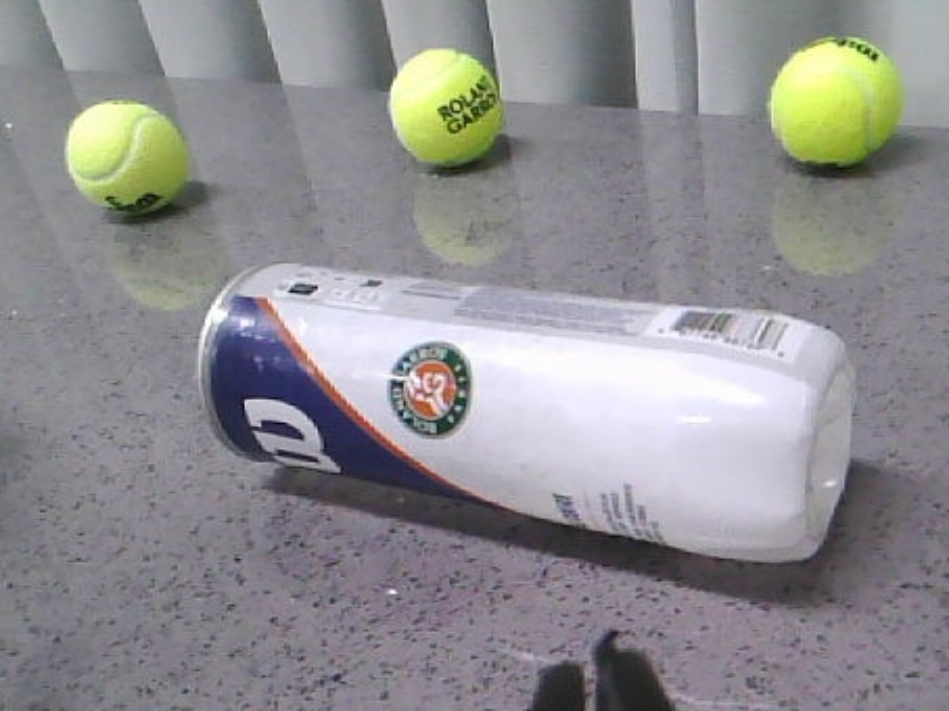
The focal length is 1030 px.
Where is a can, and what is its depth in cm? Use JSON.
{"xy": [676, 425], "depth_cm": 28.3}
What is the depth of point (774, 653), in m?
0.287
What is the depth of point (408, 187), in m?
0.616
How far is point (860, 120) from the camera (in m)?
0.523
